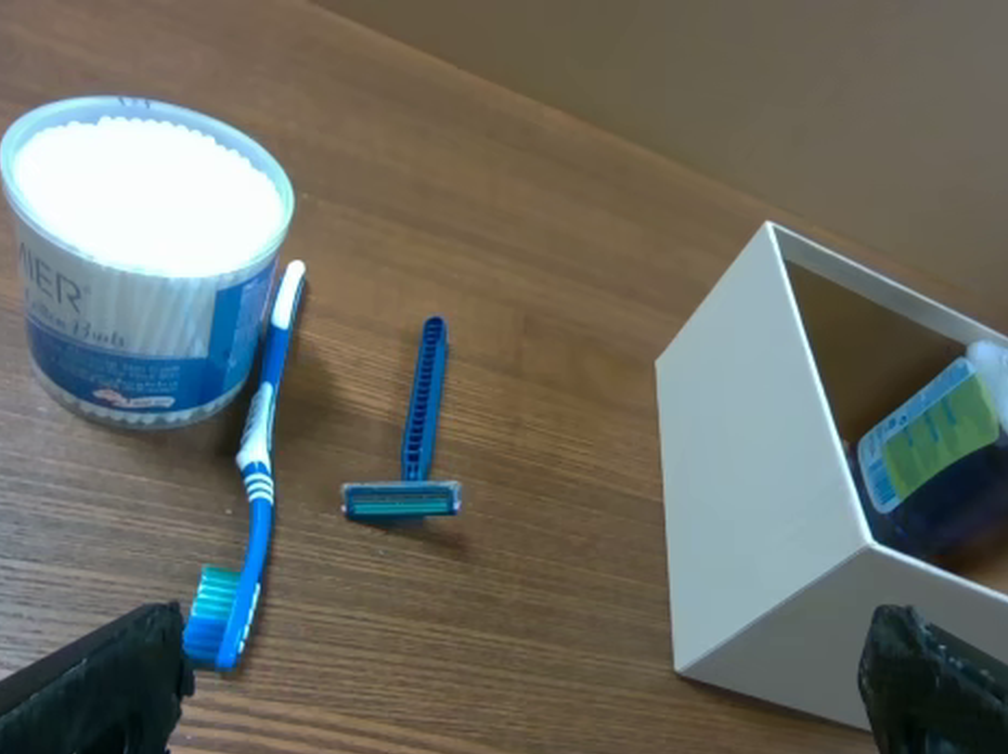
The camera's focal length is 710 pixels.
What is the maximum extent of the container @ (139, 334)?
Approximately 11.0 centimetres
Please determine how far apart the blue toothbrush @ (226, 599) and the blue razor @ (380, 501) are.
Approximately 6.1 centimetres
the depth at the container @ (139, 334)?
Approximately 21.3 centimetres
